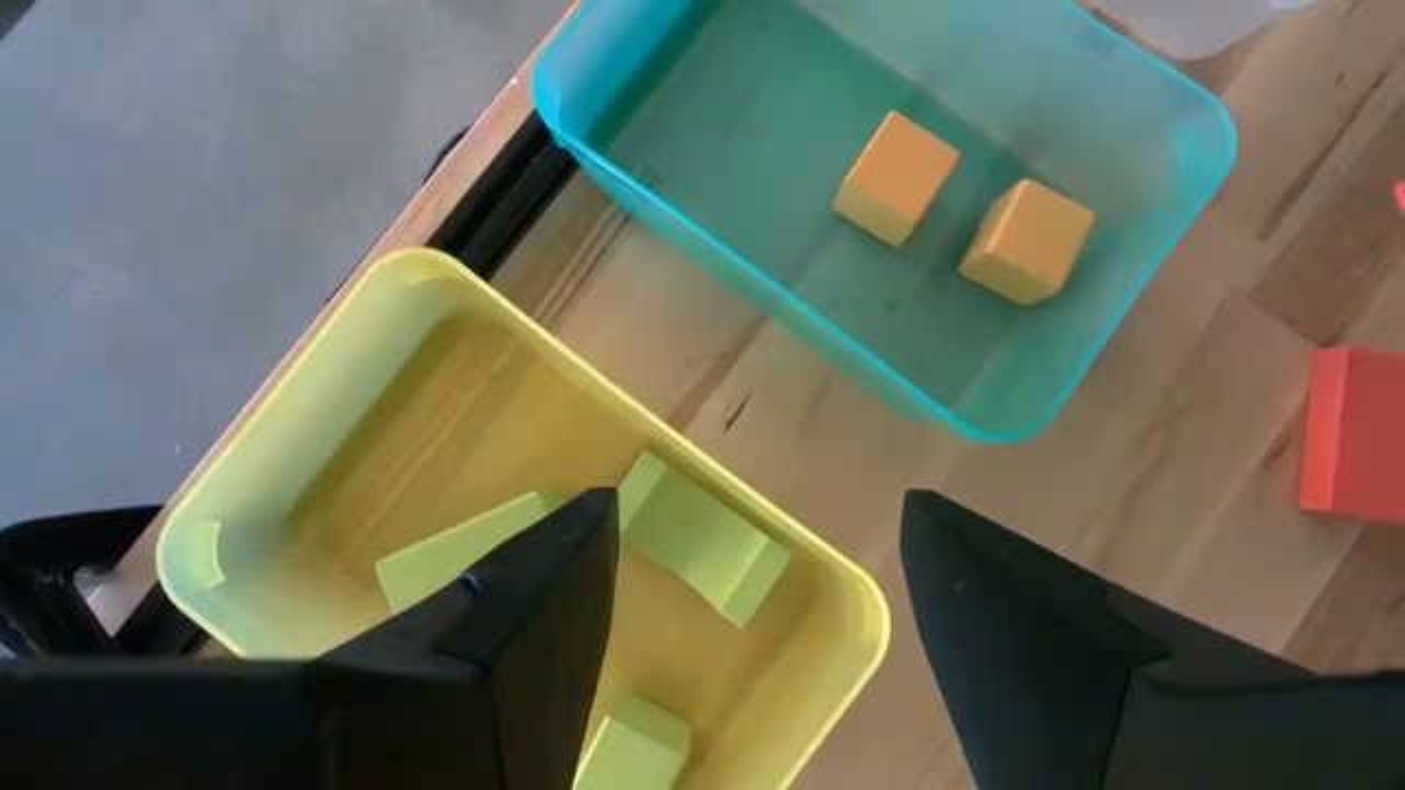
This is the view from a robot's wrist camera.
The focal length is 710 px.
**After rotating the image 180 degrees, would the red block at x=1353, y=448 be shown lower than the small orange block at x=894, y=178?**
no

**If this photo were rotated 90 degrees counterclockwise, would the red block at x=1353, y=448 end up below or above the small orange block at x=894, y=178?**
above

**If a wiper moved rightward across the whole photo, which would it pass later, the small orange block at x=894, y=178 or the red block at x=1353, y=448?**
the red block

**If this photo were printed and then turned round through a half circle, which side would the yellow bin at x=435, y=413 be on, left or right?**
right

